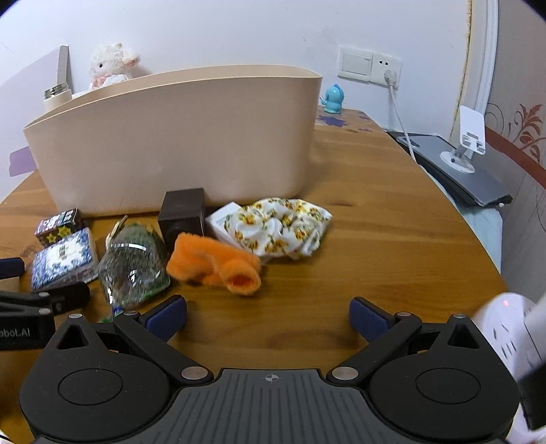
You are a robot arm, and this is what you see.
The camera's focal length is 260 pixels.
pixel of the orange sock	(218, 266)
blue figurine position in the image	(332, 99)
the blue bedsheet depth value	not in frame
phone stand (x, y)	(467, 143)
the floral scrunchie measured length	2.7 inches
